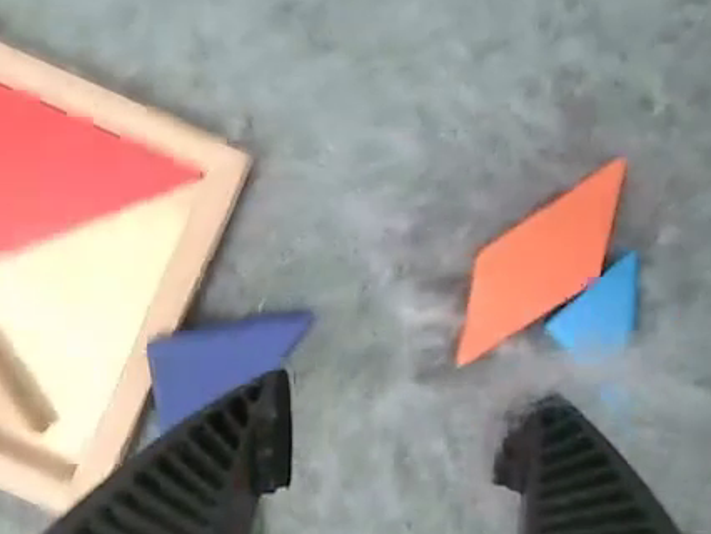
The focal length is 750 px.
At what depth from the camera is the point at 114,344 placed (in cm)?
23.0

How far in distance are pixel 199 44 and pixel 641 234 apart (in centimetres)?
14.3

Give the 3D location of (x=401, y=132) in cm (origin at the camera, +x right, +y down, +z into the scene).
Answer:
(1.4, -4.0, 22.6)

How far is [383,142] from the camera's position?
22.6cm

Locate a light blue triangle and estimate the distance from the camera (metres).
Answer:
(598, 307), 0.224 metres

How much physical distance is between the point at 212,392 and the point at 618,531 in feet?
0.490

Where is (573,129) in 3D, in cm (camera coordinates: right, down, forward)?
(6.5, -4.1, 22.5)

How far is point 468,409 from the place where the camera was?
0.231m

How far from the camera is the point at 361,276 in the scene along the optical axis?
0.229 metres

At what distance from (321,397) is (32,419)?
90 millimetres

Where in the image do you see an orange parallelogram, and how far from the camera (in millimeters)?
(544,261), 220 millimeters

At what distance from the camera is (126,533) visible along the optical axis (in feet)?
0.299

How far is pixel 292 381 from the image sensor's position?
0.762ft

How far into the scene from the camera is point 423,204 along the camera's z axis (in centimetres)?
22.7

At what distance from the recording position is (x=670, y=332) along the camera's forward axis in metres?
0.226

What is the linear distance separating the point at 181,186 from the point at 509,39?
0.106 m
